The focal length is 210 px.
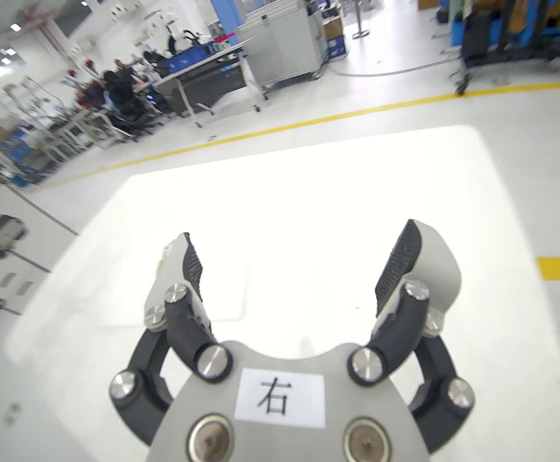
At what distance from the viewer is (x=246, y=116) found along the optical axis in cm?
259.0

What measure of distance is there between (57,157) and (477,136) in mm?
6811

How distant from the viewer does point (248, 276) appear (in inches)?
12.14

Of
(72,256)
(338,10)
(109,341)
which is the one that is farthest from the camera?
(338,10)

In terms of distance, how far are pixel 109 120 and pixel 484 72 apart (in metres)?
5.124

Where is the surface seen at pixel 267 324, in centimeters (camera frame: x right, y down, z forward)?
(-1.6, 12.8, 25.8)

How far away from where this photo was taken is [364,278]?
0.250 meters

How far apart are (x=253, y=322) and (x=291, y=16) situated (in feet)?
11.052

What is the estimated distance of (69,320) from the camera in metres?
0.401

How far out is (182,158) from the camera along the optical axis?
2.525m

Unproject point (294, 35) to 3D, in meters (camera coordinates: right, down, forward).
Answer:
(0.174, -2.336, 2.522)

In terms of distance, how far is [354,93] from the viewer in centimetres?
206.4

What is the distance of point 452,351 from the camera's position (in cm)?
18.2

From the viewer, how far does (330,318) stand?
23.6cm

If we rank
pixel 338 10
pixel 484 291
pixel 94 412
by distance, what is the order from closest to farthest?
1. pixel 484 291
2. pixel 94 412
3. pixel 338 10

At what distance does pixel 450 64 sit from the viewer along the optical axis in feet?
5.965

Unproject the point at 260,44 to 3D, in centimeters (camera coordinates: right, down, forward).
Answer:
(-26.2, -233.8, 267.3)

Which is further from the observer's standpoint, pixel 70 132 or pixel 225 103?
pixel 70 132

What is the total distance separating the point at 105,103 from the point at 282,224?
474.5 cm

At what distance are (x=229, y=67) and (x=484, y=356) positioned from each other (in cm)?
315.6

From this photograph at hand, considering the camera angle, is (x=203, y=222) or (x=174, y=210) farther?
(x=174, y=210)

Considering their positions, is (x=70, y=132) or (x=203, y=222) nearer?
(x=203, y=222)

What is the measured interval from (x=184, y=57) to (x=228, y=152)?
47.58 inches
